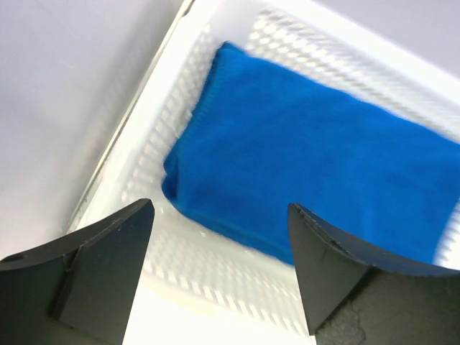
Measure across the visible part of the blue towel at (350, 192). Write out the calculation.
Physical size ≈ 27.4 cm
Edge pixels: (189, 123), (441, 232)
Size in pixels = sqrt((441 - 189)^2 + (232 - 123)^2) = 275 px
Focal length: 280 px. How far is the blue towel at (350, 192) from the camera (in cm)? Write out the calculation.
Depth = focal length * physical size / size in pixels = 280 * 27.4 / 275 = 27.9 cm
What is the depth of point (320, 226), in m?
0.104
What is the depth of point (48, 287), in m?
0.065
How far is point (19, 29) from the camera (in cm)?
22.5
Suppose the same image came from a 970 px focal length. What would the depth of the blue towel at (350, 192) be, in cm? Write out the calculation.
Depth = focal length * physical size / size in pixels = 970 * 27.4 / 275 = 96.6 cm
